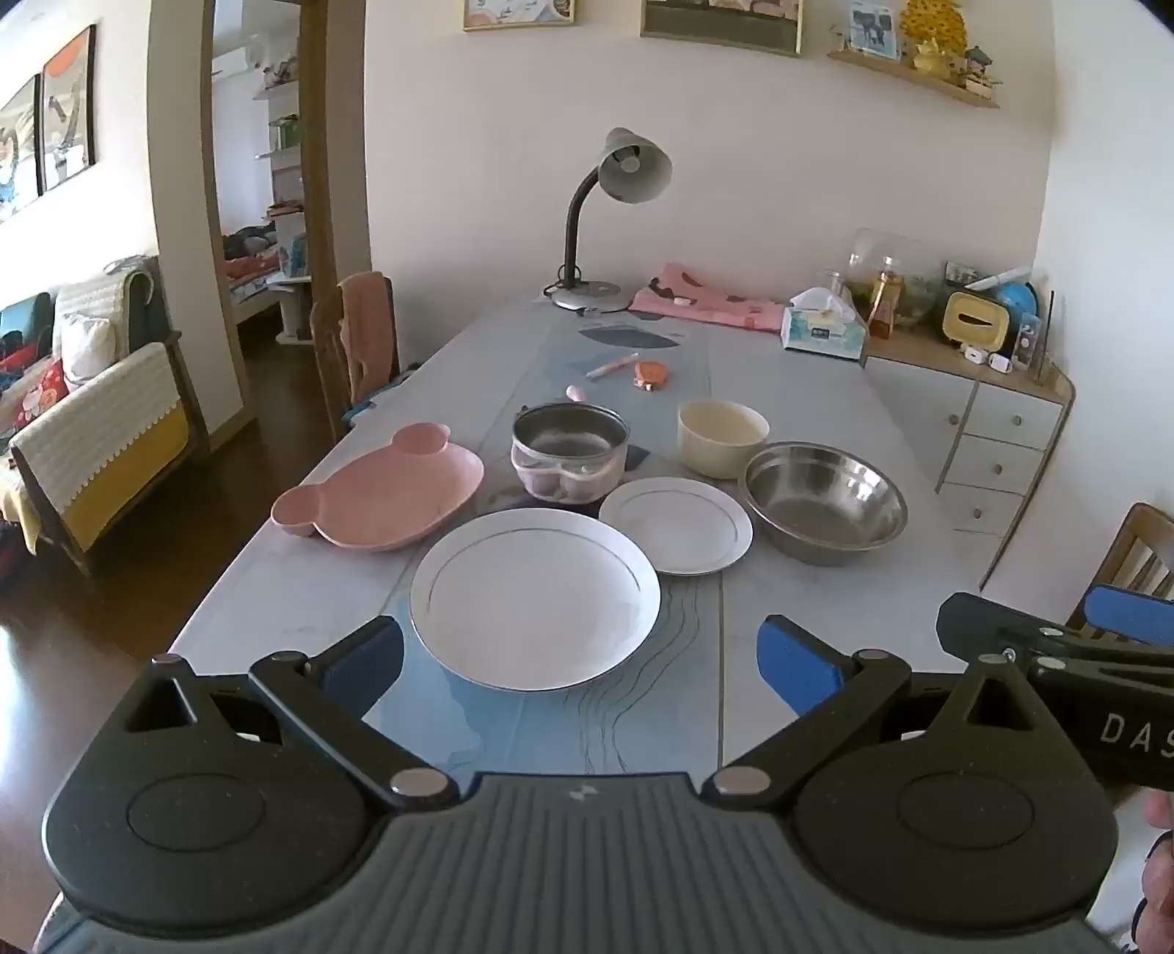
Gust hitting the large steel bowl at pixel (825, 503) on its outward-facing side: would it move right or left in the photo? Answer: left
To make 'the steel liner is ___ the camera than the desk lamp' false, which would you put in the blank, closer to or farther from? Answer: farther from
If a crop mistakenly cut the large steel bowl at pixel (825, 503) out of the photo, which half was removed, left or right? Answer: right
